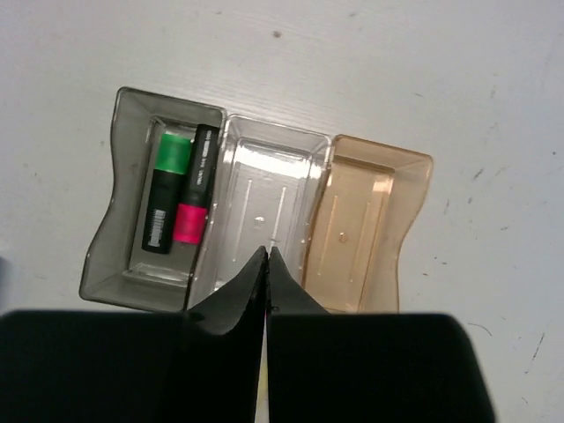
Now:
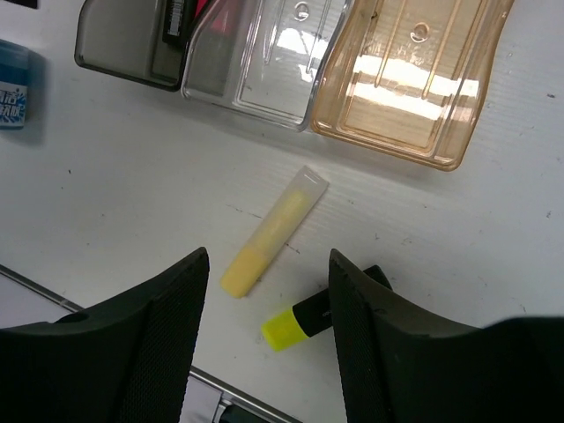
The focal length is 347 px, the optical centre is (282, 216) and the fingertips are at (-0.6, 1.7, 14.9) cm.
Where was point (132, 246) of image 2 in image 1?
out of view
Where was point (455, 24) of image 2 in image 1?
[364, 236]
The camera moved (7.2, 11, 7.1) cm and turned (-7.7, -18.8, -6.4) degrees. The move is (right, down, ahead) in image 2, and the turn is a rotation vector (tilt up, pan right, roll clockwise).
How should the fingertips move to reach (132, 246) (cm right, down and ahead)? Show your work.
In image 1: out of view, so can't triangulate
Depth by eye ≈ 31.2 cm
Right of the camera = (x − centre x) × depth ÷ focal length = (132 − 282) × 31.2 ÷ 347 = -13.5 cm
Down from the camera = (y − centre y) × depth ÷ focal length = (246 − 216) × 31.2 ÷ 347 = 2.7 cm
Offset = (right, down, depth) − fingertips = (-13.5, 2.7, 31.2) − (-0.6, 1.7, 14.9) = (-12.9, 1.0, 16.3) cm
Between the fingers? no
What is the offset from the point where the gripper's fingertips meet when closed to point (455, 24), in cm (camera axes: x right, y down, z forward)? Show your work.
In image 1: (364, 236)
Lens distortion: small
Corrected for the turn = (364, 236) rotated by (7.7, 18.8, 6.4) degrees = (499, 206)
Disparity in y = 206 − 24 = 182 px
Pixels from centre = 206 − 216 = -10 px
Depth = (focal length × move down − pixels from centre × move ahead) ÷ disparity = (347 × 11 − (-10) × 7.1) ÷ 182 = (3817 − (-71)) ÷ 182 = 3888 ÷ 182 = 21.4 cm
Right of the camera ≈ 10.8 cm
Down from the camera ≈ -12.1 cm
Offset = (right, down, depth) − fingertips = (10.8, -12.1, 21.4) − (-0.6, 1.7, 14.9) = (11.4, -13.8, 6.5) cm
Between the fingers? no
